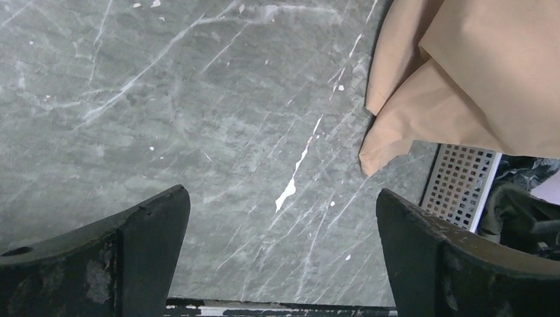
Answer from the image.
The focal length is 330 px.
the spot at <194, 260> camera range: 0.30 m
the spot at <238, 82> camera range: 0.28 m
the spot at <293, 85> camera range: 0.32 m
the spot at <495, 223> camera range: 0.49 m
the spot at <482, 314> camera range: 0.06 m
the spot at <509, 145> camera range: 0.31 m
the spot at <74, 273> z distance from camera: 0.07 m
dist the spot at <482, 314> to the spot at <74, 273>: 0.09 m
